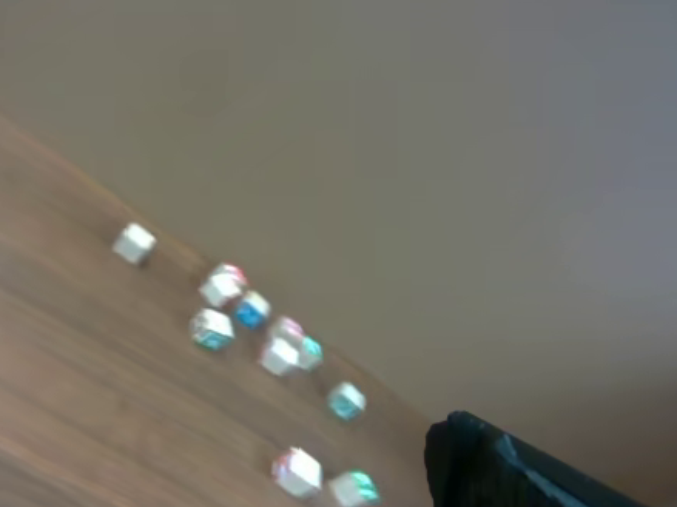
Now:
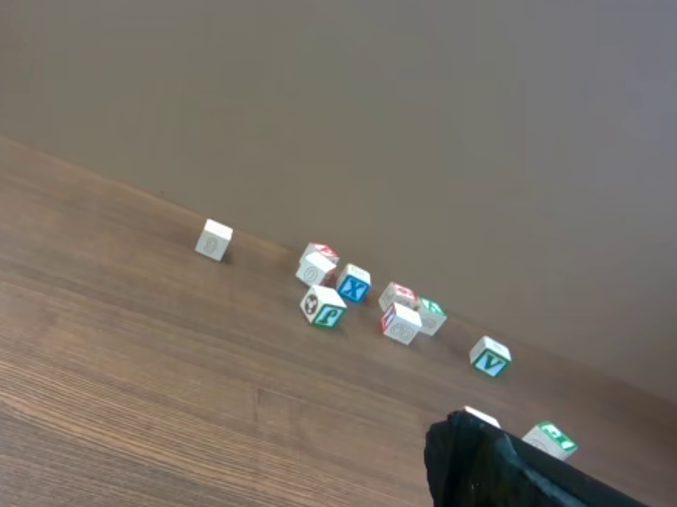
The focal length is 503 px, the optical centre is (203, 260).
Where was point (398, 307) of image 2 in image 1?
[278, 342]
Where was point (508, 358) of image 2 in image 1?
[358, 405]
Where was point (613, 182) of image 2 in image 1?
[492, 281]
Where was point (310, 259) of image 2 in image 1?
[216, 280]
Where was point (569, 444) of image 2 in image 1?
[368, 492]
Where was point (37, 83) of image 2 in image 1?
[3, 49]
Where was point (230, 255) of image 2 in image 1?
[147, 259]
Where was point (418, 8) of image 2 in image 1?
[369, 89]
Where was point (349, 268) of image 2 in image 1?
[250, 295]
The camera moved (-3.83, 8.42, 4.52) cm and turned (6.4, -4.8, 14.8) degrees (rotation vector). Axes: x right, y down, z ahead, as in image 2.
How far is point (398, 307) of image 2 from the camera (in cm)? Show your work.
Match in image 1: (278, 342)
Lens distortion: small
Corrected for the turn = (278, 342) rotated by (-6.4, 4.8, -14.8) degrees = (350, 374)
Parallax in y = 374 - 307 = 67 px
Pixels from centre = 374 - 260 = 114 px
Depth = (focal length * move down - pixels from centre * move ahead) / parallax = (503 * 8.42 - 114 * 4.52) / 67 = (4235.26 - 515.28) / 67 = 3719.98 / 67 = 55.5 cm
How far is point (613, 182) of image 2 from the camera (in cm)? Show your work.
Match in image 1: (492, 281)
Lens distortion: small
Corrected for the turn = (492, 281) rotated by (-6.4, 4.8, -14.8) degrees = (554, 255)
Parallax in y = 255 - 182 = 73 px
Pixels from centre = 255 - 260 = -5 px
Depth = (focal length * move down - pixels from centre * move ahead) / parallax = (503 * 8.42 - (-5) * 4.52) / 73 = (4235.26 - (-22.6)) / 73 = 4257.86 / 73 = 58.3 cm
